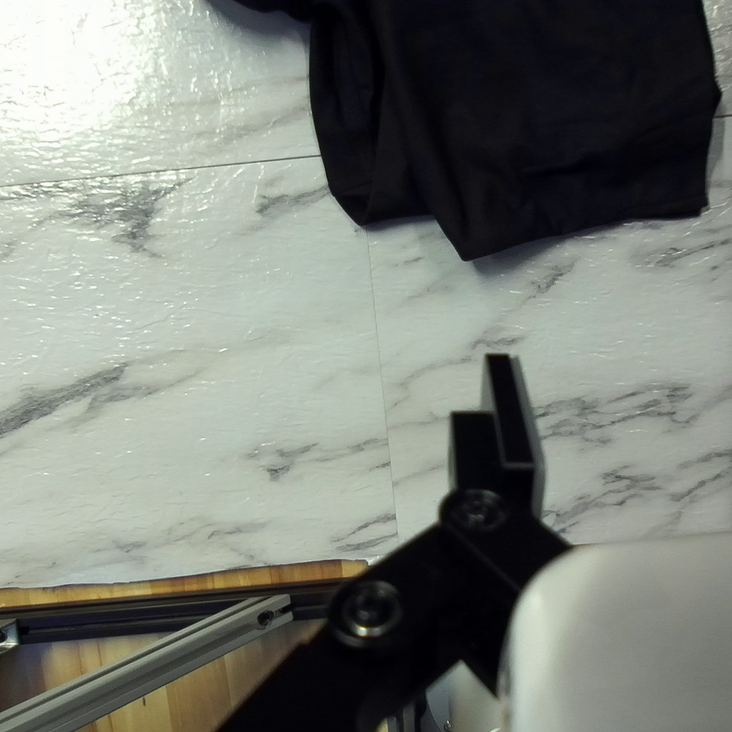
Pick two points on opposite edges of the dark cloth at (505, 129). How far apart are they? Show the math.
Real span ≈ 24.7 cm
Edges: (316, 129), (710, 129)
Apparent span = 710 - 316 = 394 px
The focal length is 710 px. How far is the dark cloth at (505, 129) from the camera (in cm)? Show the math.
Distance from the camera = focal length * real span / apparent span = 710 * 24.7 / 394 = 44.5 cm
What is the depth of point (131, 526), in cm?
49.1
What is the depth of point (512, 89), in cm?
44.7
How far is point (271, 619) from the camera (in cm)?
48.2
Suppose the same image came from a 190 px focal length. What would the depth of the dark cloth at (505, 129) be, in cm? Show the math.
Distance from the camera = focal length * real span / apparent span = 190 * 24.7 / 394 = 11.9 cm
